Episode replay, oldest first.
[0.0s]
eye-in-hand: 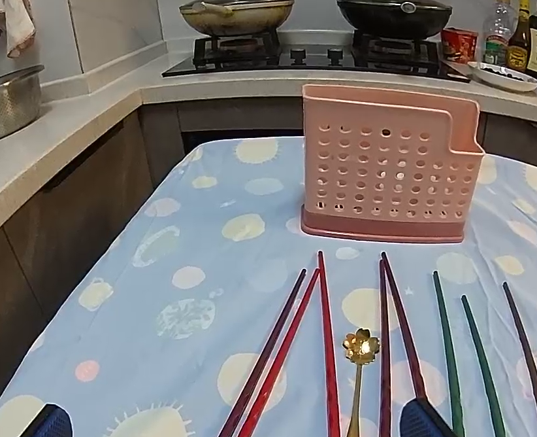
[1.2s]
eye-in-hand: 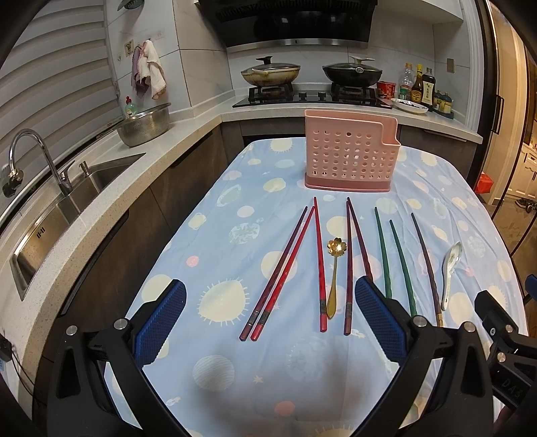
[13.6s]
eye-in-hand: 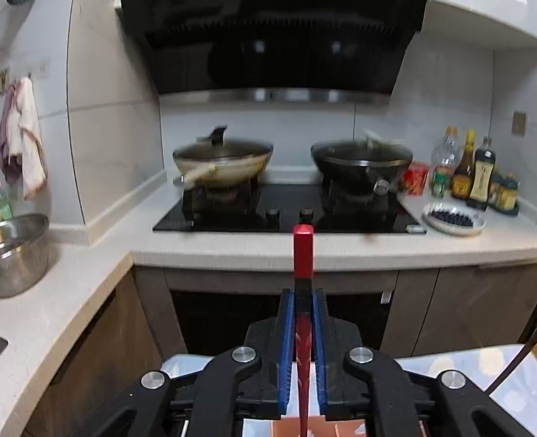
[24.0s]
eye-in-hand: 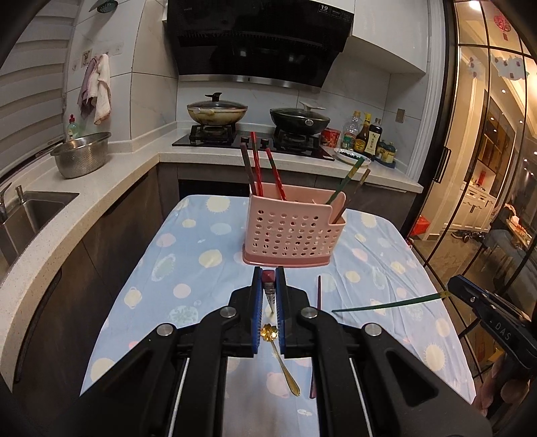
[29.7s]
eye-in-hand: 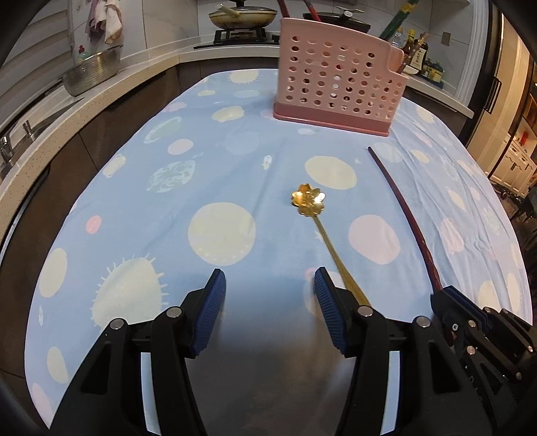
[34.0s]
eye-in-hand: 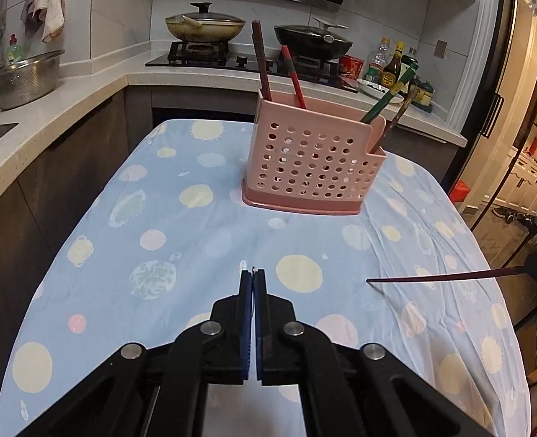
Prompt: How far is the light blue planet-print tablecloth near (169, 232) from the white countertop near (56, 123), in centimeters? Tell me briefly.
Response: Roughly 36.8 centimeters.

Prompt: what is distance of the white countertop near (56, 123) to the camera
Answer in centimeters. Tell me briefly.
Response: I'd say 35.5 centimeters.

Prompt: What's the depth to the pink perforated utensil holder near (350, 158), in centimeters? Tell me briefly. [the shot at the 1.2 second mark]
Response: The camera is 34.9 centimeters from the pink perforated utensil holder near (350, 158).

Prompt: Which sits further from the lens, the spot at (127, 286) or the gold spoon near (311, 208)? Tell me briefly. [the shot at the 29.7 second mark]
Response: Probably the gold spoon near (311, 208).

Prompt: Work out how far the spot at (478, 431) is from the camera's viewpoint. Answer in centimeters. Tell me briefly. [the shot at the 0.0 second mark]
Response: Approximately 22.5 centimeters.

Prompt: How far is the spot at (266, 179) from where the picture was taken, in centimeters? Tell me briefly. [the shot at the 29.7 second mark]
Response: 18.7 centimeters.

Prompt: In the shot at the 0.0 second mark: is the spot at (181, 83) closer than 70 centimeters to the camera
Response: Nope.

